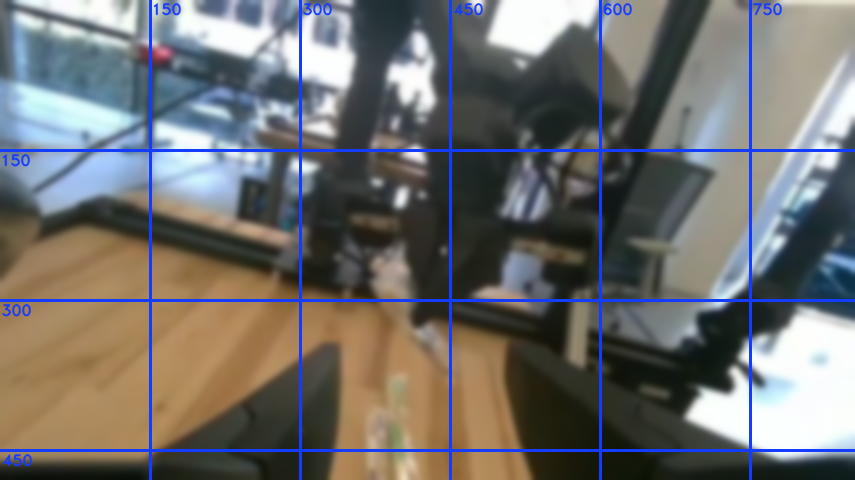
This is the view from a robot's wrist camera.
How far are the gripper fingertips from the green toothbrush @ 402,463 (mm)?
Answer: The gap is 343mm.
